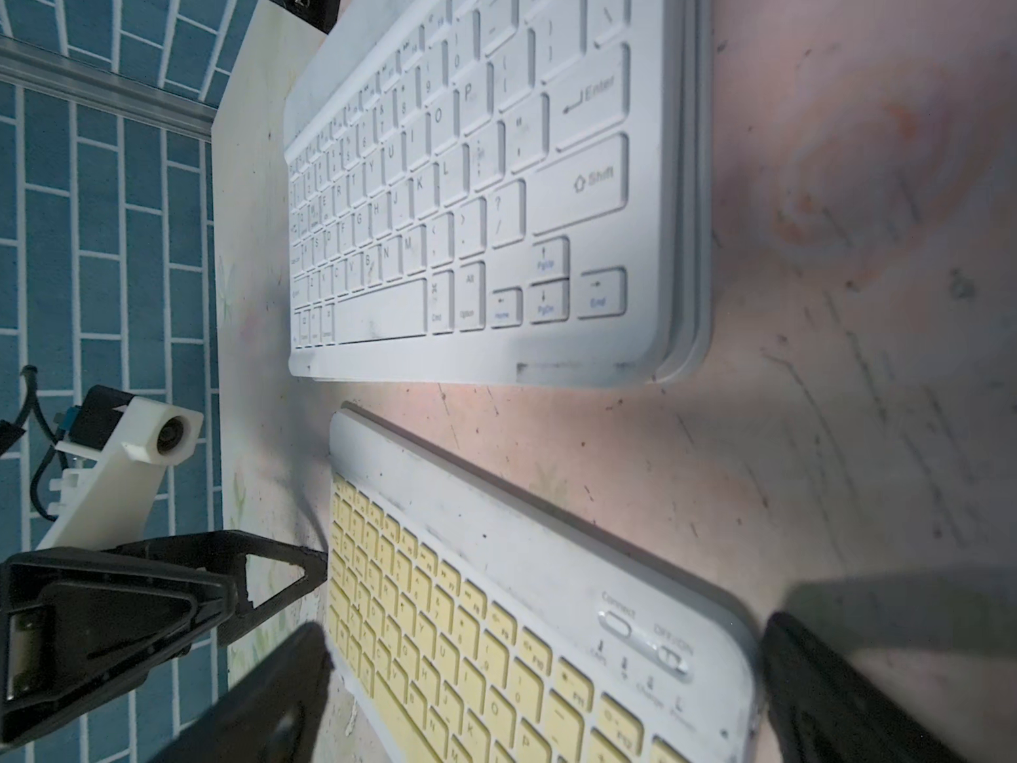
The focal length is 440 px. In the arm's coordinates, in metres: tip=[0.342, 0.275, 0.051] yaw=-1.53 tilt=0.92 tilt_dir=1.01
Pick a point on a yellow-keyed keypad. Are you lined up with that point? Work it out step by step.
Yellow-keyed keypad: pixel (512, 623)
Going straight down, the gripper lands at: (630, 588)
Gap right in the picture ≈ -0.047 m
Gap up in the picture ≈ -0.026 m
Picture right, in the arm's axes = (cos(yaw), sin(yaw)) = (cos(-1.53), sin(-1.53)) = (0.041, -0.999)
Picture up, in the arm's axes = (-sin(yaw), cos(yaw)) = (0.999, 0.041)
Move = gap right × picture right + gap up × picture up = -0.047 × (0.041, -0.999) + (-0.026) × (0.999, 0.041) = (-0.028, 0.046) m
New position = tip + move = (0.342, 0.275) + (-0.028, 0.046) = (0.314, 0.321) m
Length of the move = √((-0.028)² + 0.046²) = 0.054 m
Lined up (within 0.02 m)? 0.054 ≥ 0.02, so no
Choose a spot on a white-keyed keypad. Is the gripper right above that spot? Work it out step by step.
White-keyed keypad: pixel (478, 180)
Going straight down, the gripper lands at: (630, 588)
Gap right in the picture ≈ -0.037 m
Gap up in the picture ≈ 0.106 m
Picture right, in the arm's axes = (cos(yaw), sin(yaw)) = (cos(-1.53), sin(-1.53)) = (0.041, -0.999)
Picture up, in the arm's axes = (-sin(yaw), cos(yaw)) = (0.999, 0.041)
Move = gap right × picture right + gap up × picture up = -0.037 × (0.041, -0.999) + 0.106 × (0.999, 0.041) = (0.104, 0.041) m
New position = tip + move = (0.342, 0.275) + (0.104, 0.041) = (0.446, 0.316) m
Length of the move = √(0.104² + 0.041²) = 0.112 m
Lined up (within 0.02 m)? 0.112 ≥ 0.02, so no
